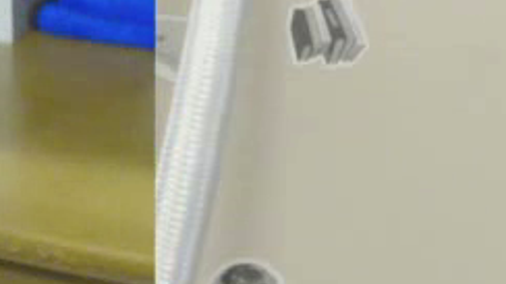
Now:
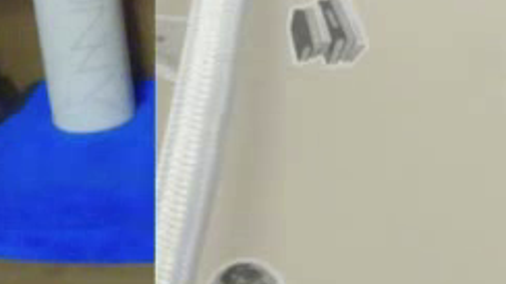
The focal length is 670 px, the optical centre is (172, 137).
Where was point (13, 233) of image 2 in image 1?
[127, 22]
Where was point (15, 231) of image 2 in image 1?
[128, 21]
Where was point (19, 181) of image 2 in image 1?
out of view
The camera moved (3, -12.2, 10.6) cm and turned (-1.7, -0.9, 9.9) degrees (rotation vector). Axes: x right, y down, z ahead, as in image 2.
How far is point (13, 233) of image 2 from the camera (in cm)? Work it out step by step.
In image 1: (127, 22)
Lens distortion: too large to triangulate
Depth ≈ 25.7 cm
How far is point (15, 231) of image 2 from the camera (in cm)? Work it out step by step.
In image 1: (128, 21)
Lens distortion: too large to triangulate
Depth ≈ 25.7 cm
